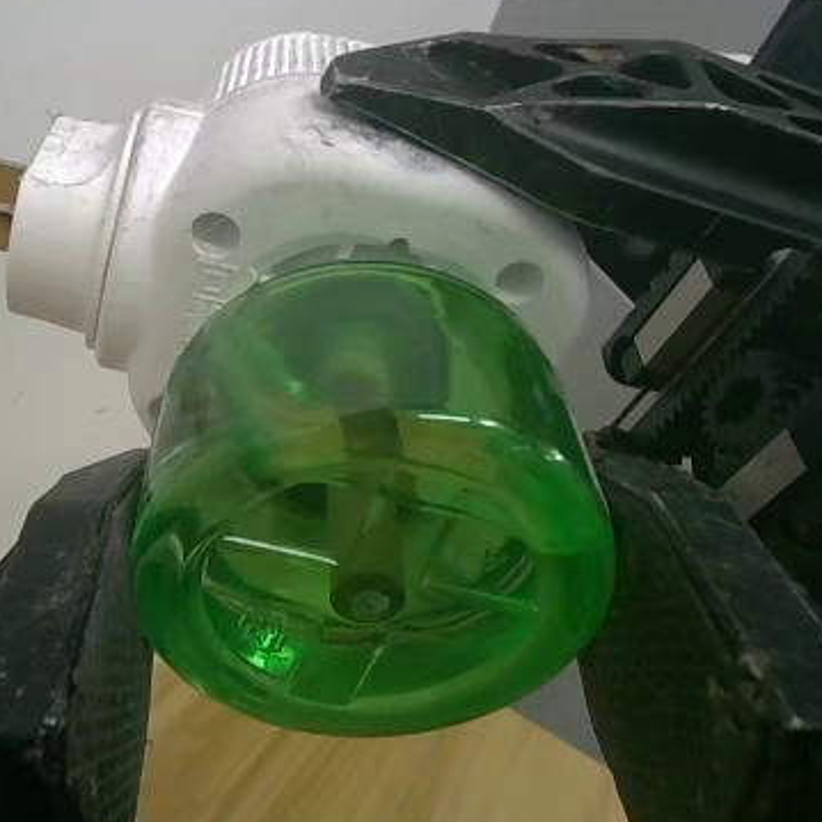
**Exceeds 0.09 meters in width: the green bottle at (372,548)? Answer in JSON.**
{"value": false}

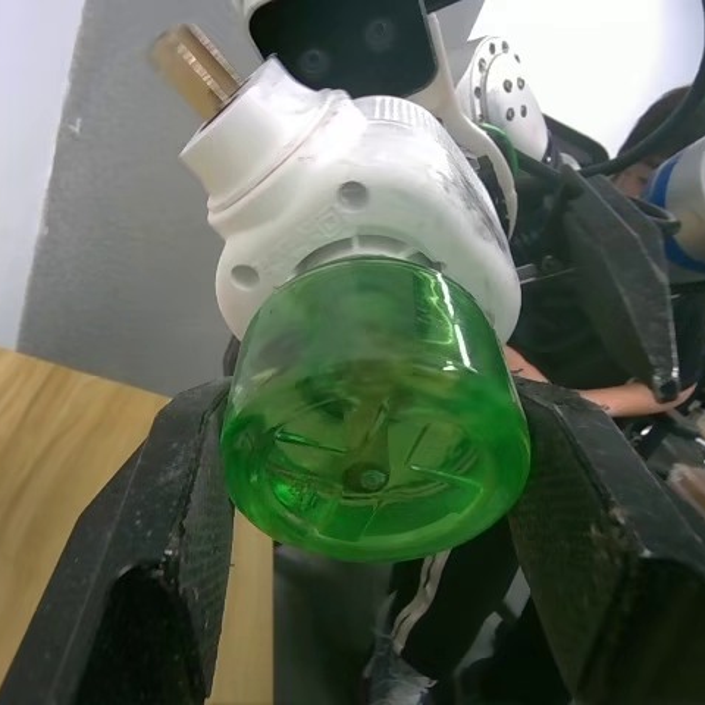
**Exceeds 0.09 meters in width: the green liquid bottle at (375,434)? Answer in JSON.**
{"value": false}

